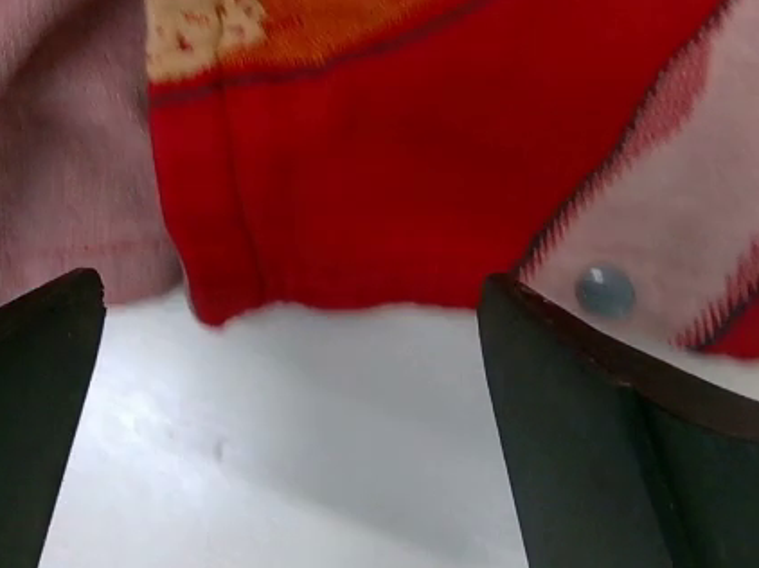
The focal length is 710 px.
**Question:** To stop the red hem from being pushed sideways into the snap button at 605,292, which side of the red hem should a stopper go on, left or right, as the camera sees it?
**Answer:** right

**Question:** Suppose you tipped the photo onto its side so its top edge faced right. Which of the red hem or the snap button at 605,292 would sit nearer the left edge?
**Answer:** the snap button

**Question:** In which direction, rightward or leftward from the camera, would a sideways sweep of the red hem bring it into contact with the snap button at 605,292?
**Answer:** rightward

